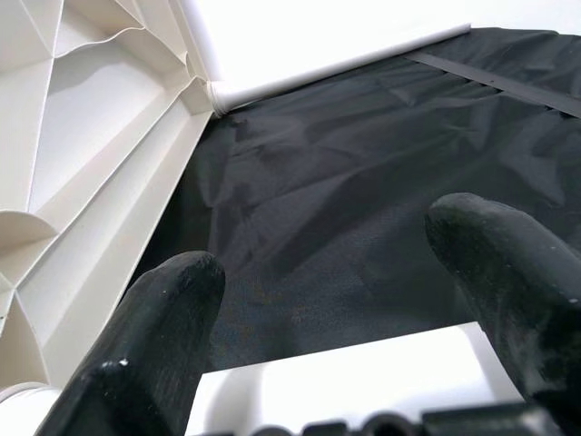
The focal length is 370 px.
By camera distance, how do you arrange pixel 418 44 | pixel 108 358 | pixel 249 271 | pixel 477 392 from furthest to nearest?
pixel 418 44
pixel 249 271
pixel 477 392
pixel 108 358

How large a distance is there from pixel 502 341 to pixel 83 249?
224mm

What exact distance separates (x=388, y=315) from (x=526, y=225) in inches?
4.89

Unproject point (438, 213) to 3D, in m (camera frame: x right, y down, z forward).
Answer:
(0.039, 0.000, 0.095)

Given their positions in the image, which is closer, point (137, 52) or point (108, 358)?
point (108, 358)

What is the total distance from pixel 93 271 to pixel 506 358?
0.721 ft

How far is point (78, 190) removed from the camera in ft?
0.717

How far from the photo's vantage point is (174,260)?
0.086 m

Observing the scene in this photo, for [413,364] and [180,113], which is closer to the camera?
[413,364]

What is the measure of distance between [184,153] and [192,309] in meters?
0.347

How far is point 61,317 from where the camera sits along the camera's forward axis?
7.44 inches

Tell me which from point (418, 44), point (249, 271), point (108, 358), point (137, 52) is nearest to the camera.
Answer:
point (108, 358)

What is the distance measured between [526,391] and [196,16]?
1.908ft

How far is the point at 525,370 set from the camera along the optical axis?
6.7 centimetres

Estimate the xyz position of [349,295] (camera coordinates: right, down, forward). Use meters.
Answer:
(0.033, 0.045, 0.202)

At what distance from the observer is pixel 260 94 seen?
0.575 meters

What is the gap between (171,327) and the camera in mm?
69

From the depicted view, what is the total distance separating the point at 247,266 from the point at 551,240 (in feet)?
0.615

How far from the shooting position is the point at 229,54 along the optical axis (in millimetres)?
549

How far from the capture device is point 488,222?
0.248 ft

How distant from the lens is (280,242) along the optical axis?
25.8 centimetres

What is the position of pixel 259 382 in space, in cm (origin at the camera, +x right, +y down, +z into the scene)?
(-0.9, 5.0, 10.9)

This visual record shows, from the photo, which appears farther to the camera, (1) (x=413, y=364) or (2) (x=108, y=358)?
(1) (x=413, y=364)
